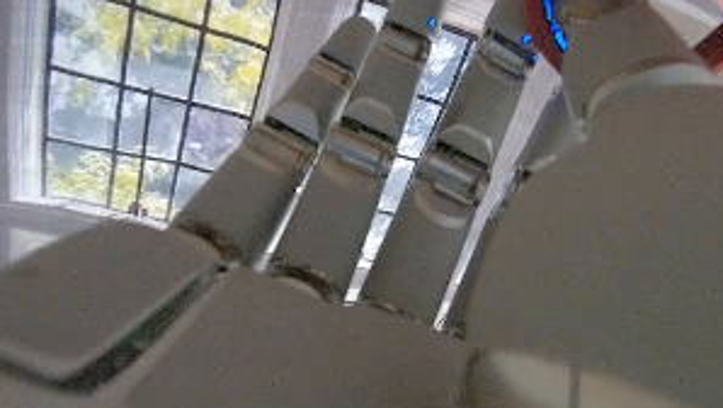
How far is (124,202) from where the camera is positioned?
1.770ft

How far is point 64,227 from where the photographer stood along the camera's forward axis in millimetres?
551

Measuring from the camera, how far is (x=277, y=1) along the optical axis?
1.459 ft

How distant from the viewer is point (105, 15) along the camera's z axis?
439 mm

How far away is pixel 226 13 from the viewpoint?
17.55 inches

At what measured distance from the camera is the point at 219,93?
48.2 cm

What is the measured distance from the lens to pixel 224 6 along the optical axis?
0.44 metres

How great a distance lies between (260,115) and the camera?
496 mm
